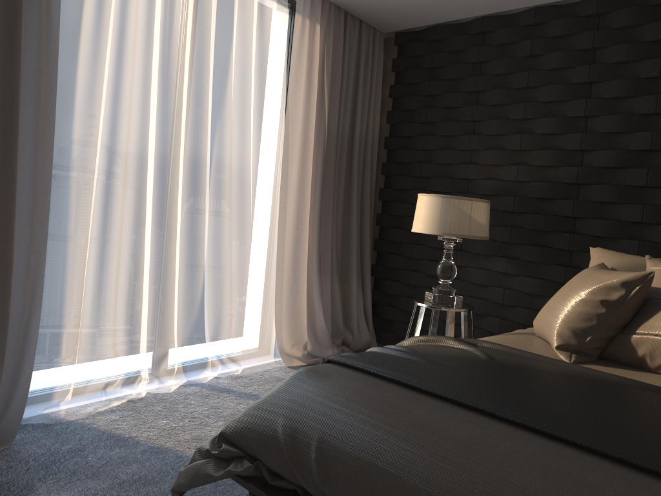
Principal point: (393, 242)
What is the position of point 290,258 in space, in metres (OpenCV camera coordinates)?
(-0.70, 0.11, 3.84)

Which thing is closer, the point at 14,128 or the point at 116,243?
the point at 14,128

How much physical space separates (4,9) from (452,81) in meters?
2.66

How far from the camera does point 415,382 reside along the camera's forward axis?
1.69 m

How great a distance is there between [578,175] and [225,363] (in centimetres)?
242

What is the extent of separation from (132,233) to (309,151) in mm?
1337

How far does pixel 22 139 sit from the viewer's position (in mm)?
2351

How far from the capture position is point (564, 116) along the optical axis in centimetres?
346

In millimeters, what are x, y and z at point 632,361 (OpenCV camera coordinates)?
(900, 449, 2132)

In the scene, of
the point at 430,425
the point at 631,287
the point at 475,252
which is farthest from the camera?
the point at 475,252

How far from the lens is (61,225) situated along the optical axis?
2585 millimetres

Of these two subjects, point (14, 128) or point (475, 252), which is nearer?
point (14, 128)

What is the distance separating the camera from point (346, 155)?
4172 mm

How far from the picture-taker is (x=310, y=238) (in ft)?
12.9

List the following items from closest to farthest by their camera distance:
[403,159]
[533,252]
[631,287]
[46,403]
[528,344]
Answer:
[631,287]
[528,344]
[46,403]
[533,252]
[403,159]

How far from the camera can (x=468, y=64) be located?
393cm

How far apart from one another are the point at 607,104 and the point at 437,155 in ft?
4.02

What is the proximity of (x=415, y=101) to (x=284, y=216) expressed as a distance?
52.1 inches

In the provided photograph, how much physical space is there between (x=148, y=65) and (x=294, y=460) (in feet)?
7.03

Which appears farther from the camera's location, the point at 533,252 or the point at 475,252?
the point at 475,252

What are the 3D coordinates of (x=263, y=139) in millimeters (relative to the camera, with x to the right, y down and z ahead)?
(-811, -643, 3564)

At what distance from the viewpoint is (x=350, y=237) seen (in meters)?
4.22

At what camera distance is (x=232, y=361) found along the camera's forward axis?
3.53m
